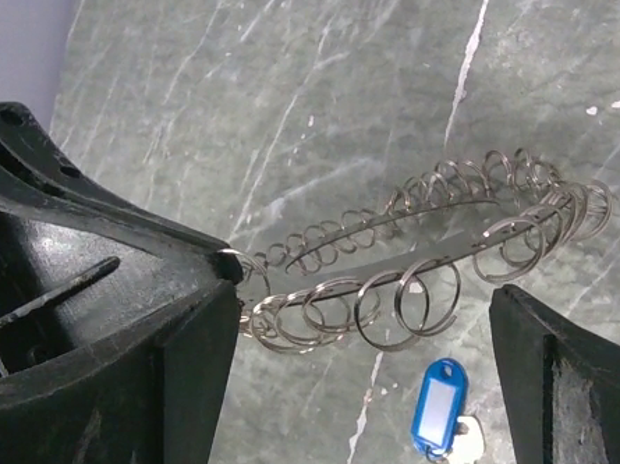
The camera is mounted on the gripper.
### In this image, is the small blue key less than 7.7 centimetres from the tips of the fingers?
no

